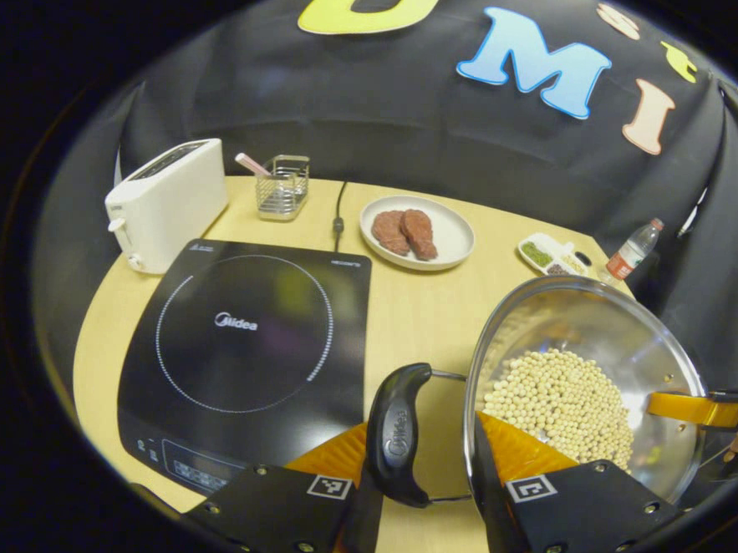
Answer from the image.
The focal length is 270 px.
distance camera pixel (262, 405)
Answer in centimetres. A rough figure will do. ~20 centimetres.
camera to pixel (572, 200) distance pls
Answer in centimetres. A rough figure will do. ~53 centimetres.
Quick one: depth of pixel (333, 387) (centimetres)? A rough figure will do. ~23 centimetres.
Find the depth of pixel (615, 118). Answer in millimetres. ~308 millimetres.
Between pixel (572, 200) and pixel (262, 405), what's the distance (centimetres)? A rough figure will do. ~80 centimetres.
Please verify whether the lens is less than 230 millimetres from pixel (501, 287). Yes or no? No.
